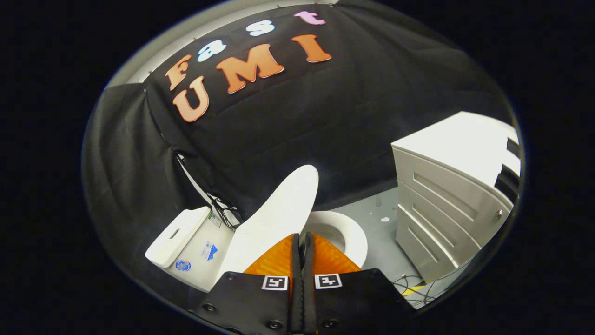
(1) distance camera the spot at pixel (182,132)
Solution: 899 mm
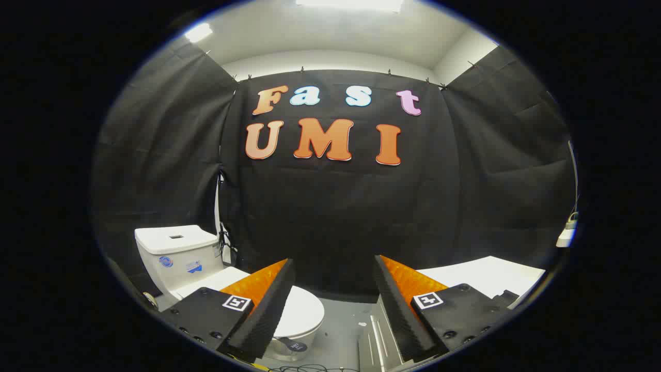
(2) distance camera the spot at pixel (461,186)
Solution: 1018 mm
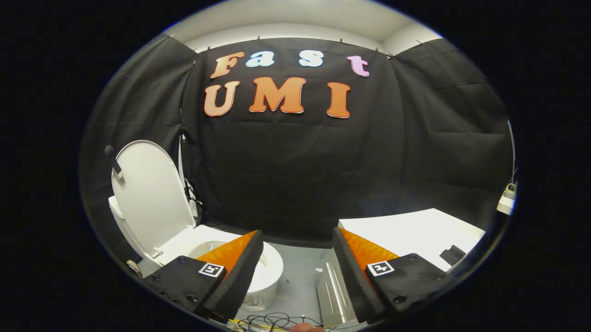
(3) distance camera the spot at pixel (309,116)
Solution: 985 mm
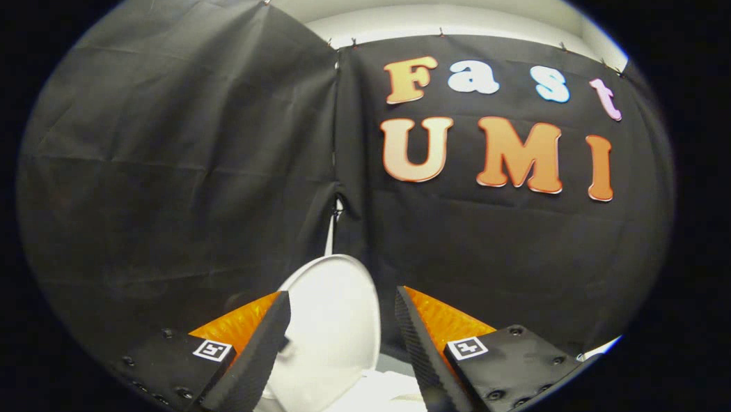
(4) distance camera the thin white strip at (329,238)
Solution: 1308 mm
